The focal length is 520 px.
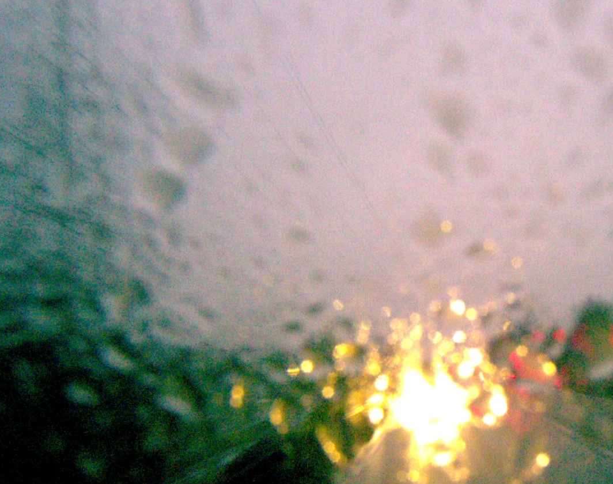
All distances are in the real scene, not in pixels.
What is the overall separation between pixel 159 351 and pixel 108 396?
3.75 ft

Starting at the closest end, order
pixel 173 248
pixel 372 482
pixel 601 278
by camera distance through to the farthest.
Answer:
pixel 372 482
pixel 173 248
pixel 601 278

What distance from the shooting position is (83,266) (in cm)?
949

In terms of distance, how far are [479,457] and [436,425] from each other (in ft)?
21.5

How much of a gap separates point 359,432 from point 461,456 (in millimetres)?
5310

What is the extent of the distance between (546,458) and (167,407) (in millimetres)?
6351

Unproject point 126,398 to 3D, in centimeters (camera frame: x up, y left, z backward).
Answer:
(-279, 307, -1001)

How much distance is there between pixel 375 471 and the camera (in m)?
8.21

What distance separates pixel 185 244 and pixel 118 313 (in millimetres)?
2659

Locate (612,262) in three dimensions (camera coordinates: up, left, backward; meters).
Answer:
(-0.48, -12.80, -20.33)

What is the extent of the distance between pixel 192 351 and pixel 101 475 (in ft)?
9.45

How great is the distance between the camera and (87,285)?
362 inches

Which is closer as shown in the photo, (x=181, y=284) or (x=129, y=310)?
(x=129, y=310)

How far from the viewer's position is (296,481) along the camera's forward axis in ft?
25.0

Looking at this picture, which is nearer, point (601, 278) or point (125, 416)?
point (125, 416)

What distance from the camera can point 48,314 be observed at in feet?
27.1

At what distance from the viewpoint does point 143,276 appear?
38.4ft

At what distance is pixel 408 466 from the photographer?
8291 millimetres

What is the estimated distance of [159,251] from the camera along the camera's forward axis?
37.0ft

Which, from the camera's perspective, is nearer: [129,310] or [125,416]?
[125,416]

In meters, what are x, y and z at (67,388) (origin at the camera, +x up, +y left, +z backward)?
(-2.11, 3.23, -8.20)

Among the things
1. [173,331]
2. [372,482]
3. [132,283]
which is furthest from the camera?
[173,331]

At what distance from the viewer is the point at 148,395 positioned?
9994mm
